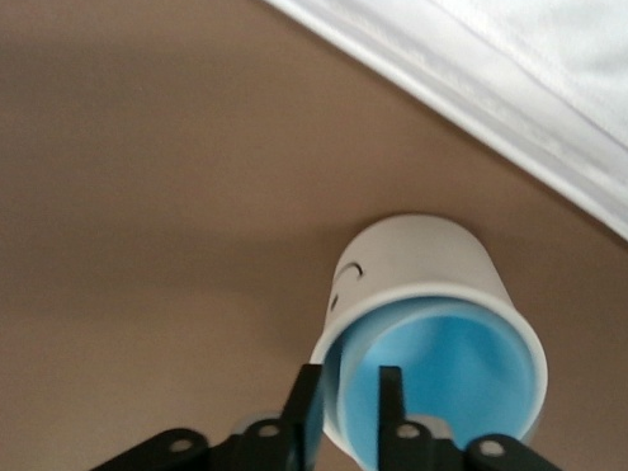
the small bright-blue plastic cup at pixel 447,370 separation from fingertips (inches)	4
